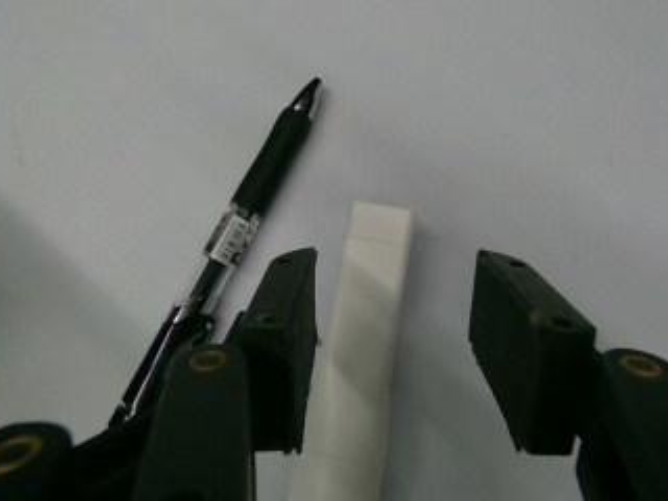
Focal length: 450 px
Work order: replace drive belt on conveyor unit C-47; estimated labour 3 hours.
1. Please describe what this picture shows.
The picture shows two dark gripper fingers above a pale surface on which a pen and a long white object are lying.
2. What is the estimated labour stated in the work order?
3 hours
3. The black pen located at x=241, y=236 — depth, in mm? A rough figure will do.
145
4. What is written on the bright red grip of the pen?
The grip of the pen is black, not bright red.
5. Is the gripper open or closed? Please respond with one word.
Open
